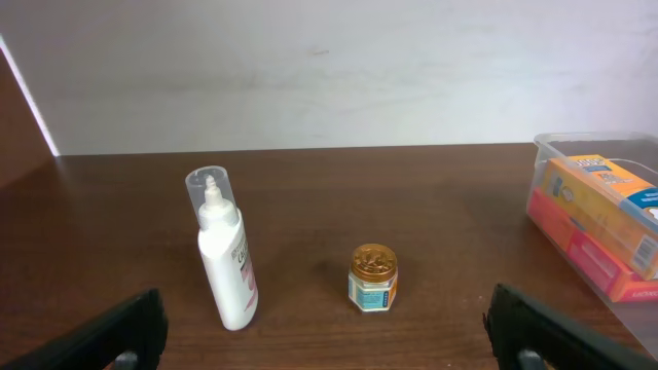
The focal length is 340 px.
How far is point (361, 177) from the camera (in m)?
0.525
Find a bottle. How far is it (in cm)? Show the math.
Pixel: (228, 261)
Endpoints: (199, 252), (246, 243)
Span in pixels = sqrt((246 - 199)**2 + (252 - 243)**2) = 48 px
Physical span ~ 3.4 cm
Depth = focal length * physical span / span in pixels = 340 * 3.4 / 48 = 24.1 cm
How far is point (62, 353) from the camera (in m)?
0.061
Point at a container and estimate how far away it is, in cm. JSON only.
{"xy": [586, 139], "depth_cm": 37.9}
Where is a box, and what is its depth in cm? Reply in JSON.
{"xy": [608, 222], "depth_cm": 29.4}
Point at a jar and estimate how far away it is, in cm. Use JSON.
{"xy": [372, 278], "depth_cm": 27.8}
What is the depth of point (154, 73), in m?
0.565
